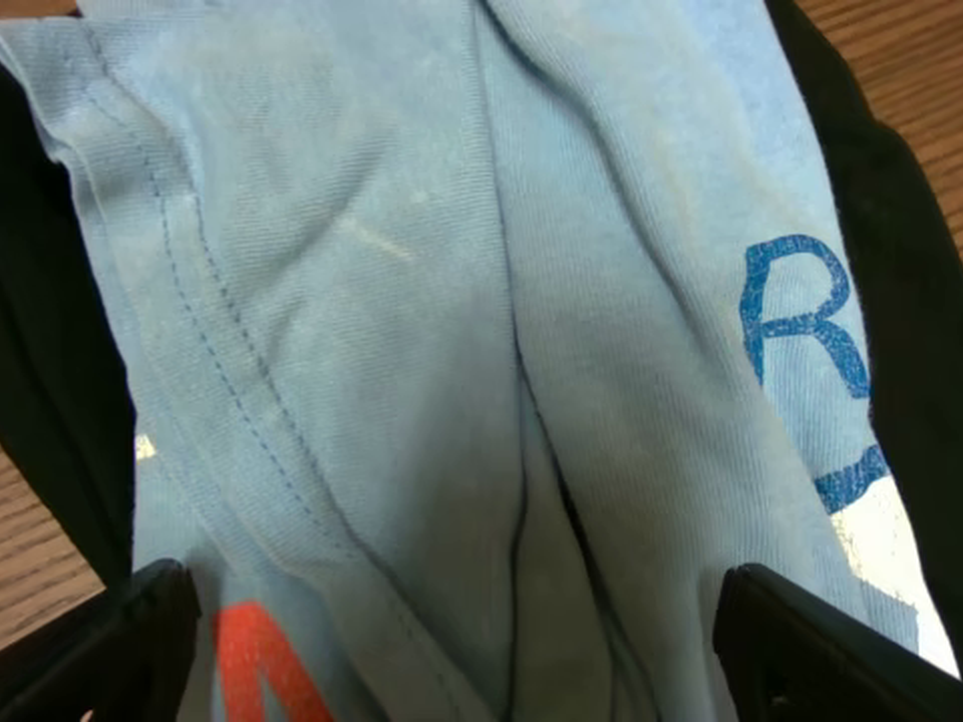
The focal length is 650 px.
Query: Give the horizontal direction the black garment located at <41, 353> has to move in to be centred in the image.
Result: right
Query: What displacement of the black garment located at <41, 353>, in camera-frame left/right, up/down and forward/back, would make it coincide with the blue fabric located at <458, 217>? (in metres)
Result: 0.067 metres to the right, 0.024 metres up, 0.009 metres forward
